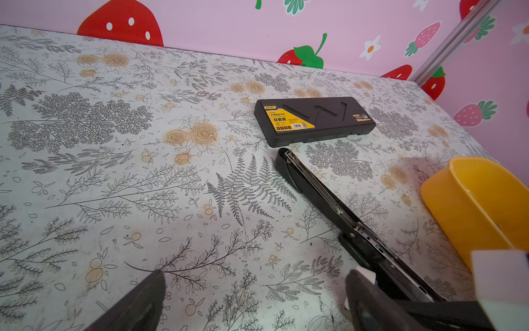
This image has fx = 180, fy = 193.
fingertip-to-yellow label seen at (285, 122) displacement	5.3 cm to the right, 1.8 cm up and 25.7 cm forward
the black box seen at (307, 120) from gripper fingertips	29.5 cm
